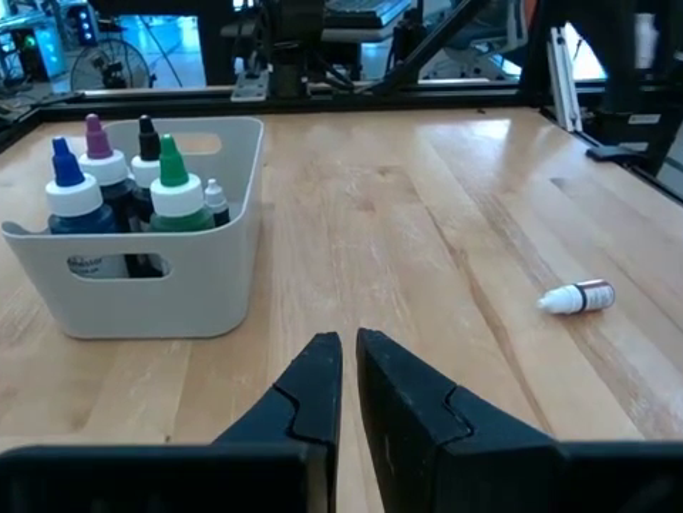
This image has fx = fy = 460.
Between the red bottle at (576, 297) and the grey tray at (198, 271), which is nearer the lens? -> the grey tray
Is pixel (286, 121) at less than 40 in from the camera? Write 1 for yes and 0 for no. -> 1
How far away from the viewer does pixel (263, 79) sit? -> 28.8 in
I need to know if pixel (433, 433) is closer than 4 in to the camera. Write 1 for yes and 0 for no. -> 1
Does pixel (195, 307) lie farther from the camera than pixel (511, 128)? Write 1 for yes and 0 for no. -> 0
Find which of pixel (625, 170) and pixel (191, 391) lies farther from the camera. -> pixel (625, 170)
